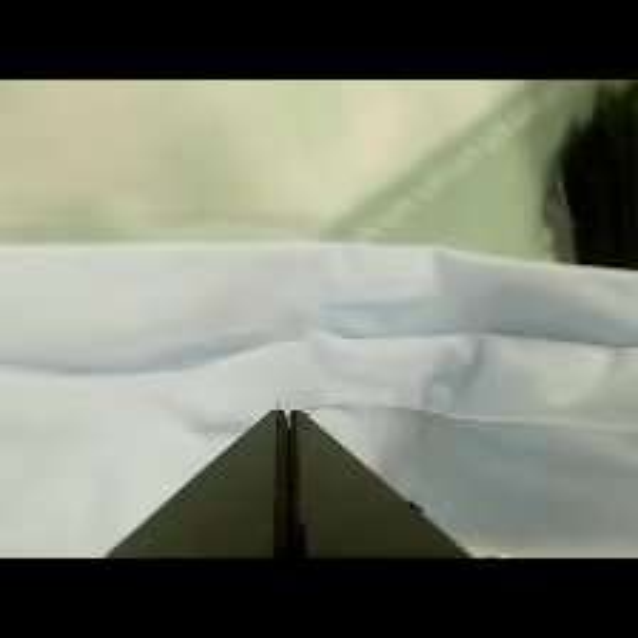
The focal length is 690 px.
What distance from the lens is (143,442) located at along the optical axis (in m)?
0.336

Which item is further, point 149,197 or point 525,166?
point 525,166

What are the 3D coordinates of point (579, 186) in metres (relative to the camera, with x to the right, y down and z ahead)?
(0.218, -0.111, 0.528)

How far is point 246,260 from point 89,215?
0.085 meters

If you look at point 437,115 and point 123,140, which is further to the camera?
point 437,115

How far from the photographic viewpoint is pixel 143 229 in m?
0.313

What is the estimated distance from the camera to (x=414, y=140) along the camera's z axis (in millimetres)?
409

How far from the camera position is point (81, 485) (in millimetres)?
320

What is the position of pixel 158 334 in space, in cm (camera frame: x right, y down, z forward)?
(-6.7, 0.2, 32.9)

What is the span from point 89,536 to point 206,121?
207 mm

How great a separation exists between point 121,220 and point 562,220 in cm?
35.7

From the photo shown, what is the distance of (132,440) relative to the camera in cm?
33.1

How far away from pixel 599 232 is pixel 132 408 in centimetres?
39.4

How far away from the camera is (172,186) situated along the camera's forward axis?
31.7cm

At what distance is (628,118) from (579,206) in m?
0.079

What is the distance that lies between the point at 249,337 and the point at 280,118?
4.48 inches

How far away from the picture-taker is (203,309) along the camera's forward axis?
1.120 feet

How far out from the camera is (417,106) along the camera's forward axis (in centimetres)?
40.6

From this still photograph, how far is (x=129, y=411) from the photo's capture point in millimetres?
328

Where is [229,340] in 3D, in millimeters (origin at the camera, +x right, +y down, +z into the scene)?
(-35, 5, 356)
